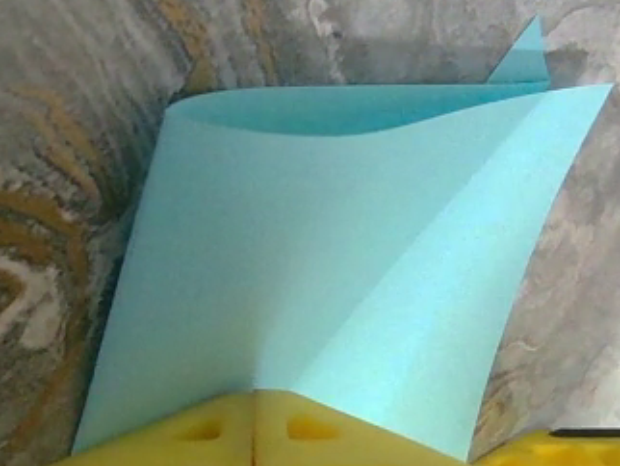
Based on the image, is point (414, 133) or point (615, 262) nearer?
point (414, 133)

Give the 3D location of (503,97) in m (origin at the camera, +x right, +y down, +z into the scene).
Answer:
(0.028, -0.020, 0.110)

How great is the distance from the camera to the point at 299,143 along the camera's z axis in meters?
0.079

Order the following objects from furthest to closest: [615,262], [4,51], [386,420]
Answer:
[615,262]
[386,420]
[4,51]

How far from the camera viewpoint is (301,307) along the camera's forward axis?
9.4 cm

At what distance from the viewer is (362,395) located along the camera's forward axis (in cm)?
11.9

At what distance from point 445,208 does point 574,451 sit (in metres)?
0.102

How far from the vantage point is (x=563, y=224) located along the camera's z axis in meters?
0.160

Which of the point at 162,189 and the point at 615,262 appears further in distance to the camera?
the point at 615,262

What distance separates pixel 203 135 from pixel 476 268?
0.252 feet

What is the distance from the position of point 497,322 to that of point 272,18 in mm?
98

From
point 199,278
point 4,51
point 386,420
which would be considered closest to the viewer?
point 4,51

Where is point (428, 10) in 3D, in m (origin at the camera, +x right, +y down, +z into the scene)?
(0.014, -0.027, 0.090)

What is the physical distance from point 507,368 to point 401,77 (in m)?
0.097

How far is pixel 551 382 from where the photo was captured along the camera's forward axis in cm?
20.3

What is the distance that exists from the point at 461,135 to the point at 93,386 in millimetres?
60

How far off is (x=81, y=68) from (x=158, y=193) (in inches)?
0.56

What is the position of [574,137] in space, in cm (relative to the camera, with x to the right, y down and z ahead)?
(4.8, -1.8, 14.3)

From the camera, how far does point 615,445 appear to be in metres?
0.193

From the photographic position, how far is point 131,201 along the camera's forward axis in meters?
0.067

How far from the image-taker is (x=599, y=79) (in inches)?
5.62

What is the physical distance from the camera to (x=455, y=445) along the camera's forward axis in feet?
0.532

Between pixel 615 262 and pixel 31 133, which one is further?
pixel 615 262
